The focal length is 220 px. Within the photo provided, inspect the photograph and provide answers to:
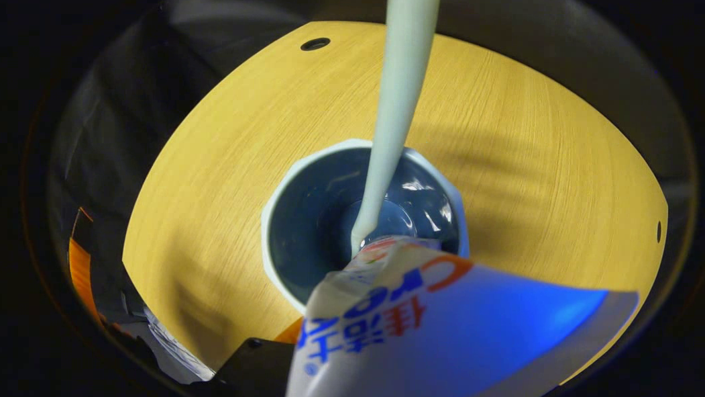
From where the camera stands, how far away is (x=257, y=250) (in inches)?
8.33

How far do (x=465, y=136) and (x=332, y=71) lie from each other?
21.5cm

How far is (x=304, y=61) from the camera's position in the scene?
0.937ft

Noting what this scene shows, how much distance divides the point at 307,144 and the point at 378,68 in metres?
0.166

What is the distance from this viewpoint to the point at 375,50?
0.876 feet

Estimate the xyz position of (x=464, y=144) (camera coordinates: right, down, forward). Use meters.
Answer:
(0.120, -0.067, 0.203)

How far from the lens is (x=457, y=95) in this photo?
221 millimetres

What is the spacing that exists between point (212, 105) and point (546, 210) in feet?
1.800

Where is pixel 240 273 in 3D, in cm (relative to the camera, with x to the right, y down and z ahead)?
(-13.0, 9.7, 20.8)

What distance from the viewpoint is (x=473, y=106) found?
214 mm

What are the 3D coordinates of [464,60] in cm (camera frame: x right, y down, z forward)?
(17.0, -25.0, 23.8)

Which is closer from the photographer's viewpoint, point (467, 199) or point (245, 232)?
point (467, 199)

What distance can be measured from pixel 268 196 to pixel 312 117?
0.391 feet

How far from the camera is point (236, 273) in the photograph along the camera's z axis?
210 mm

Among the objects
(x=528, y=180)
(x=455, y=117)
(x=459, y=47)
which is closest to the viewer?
(x=528, y=180)

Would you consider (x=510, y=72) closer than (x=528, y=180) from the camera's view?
No

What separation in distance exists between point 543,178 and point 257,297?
1.182ft

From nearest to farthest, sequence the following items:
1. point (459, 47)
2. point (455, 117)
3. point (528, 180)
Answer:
point (528, 180) < point (455, 117) < point (459, 47)

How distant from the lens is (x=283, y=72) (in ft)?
0.954

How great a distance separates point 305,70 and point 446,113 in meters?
0.228

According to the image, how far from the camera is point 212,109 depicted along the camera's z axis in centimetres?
30.2

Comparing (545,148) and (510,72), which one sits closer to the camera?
(545,148)

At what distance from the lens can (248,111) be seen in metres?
0.274
